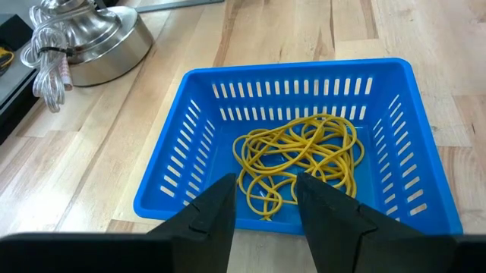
How far forward is the blue tray near x=164, y=186, measured from the fingertips along where the gripper points? -> 3.6 centimetres
Relative to the gripper, is the blue tray near x=164, y=186 on the left? -> Yes
Homework: in the wrist camera image, how far above or below the gripper axis is the blue tray near x=164, y=186? -> 2.4 centimetres down
